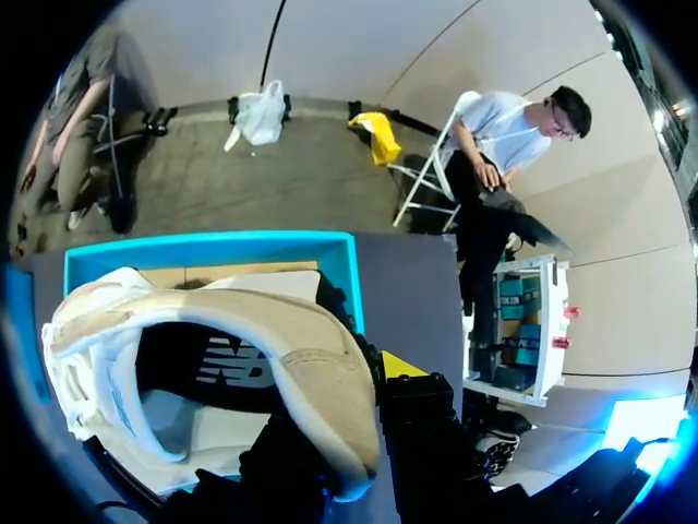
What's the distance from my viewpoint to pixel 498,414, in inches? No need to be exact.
43 inches
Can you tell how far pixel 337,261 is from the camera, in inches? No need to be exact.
10 inches
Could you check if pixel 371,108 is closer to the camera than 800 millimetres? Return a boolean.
False
